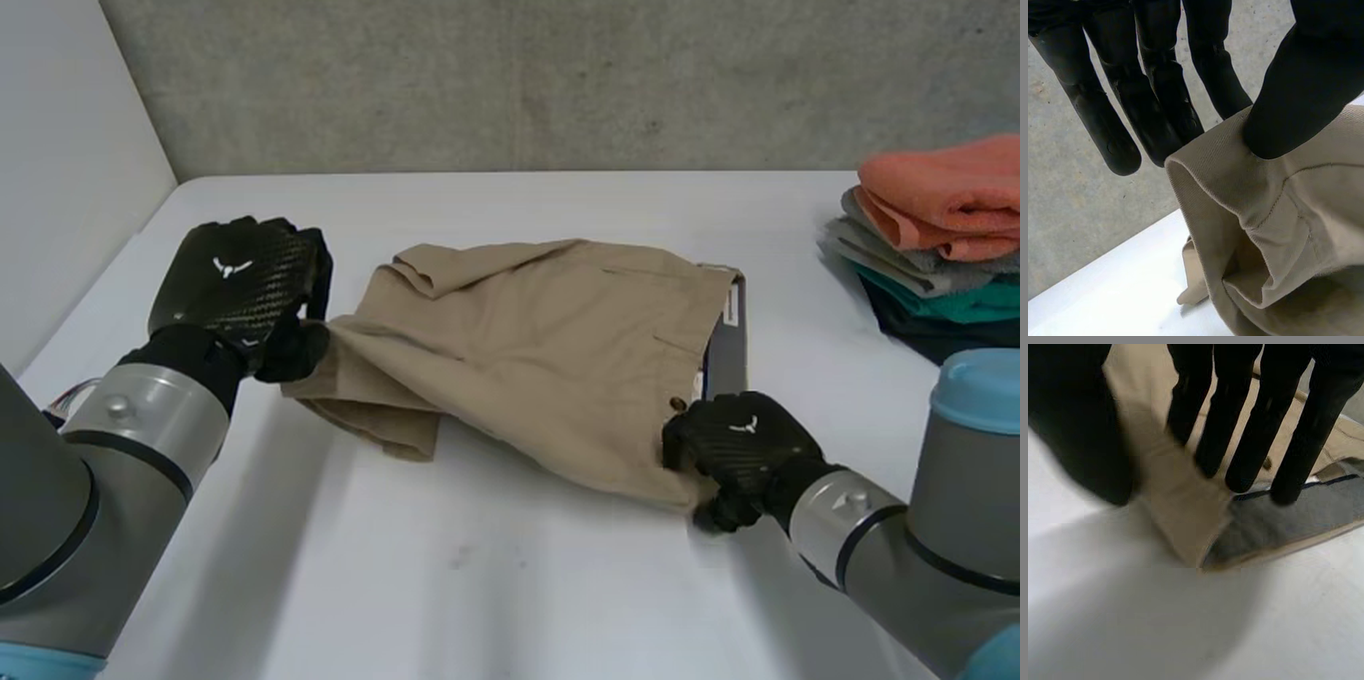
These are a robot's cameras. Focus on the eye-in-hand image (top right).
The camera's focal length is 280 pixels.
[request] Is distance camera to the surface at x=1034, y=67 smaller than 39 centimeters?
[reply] No
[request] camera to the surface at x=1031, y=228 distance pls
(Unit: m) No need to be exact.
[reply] 0.63 meters
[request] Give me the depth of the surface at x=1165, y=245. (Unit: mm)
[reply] 542 millimeters
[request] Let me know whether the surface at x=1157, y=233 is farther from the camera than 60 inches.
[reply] No
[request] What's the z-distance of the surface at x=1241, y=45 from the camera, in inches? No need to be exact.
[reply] 30 inches
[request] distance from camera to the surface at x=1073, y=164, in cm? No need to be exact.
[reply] 65 centimeters
